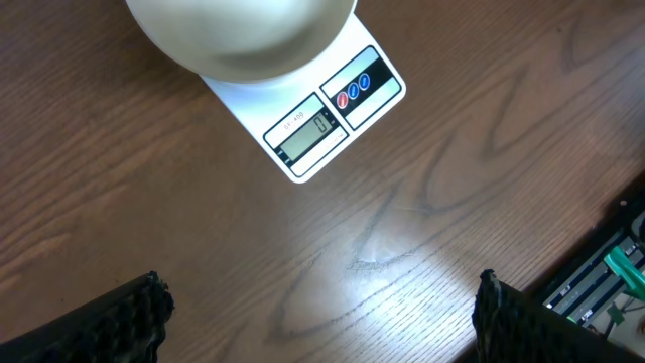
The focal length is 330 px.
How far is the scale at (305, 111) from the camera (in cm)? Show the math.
Real span: about 15.1 cm
Edges: (250, 132), (367, 30)
Span in pixels = sqrt((367 - 250)^2 + (132 - 30)^2) = 155 px
Distance = focal length * real span / span in pixels = 330 * 15.1 / 155 = 32.1 cm
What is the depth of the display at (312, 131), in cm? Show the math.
Real span: about 5.2 cm
Edges: (286, 153), (327, 119)
Span in pixels = sqrt((327 - 286)^2 + (153 - 119)^2) = 53 px
Distance = focal length * real span / span in pixels = 330 * 5.2 / 53 = 32.4 cm
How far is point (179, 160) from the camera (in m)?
0.324
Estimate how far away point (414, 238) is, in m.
0.356
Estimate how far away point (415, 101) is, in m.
0.349
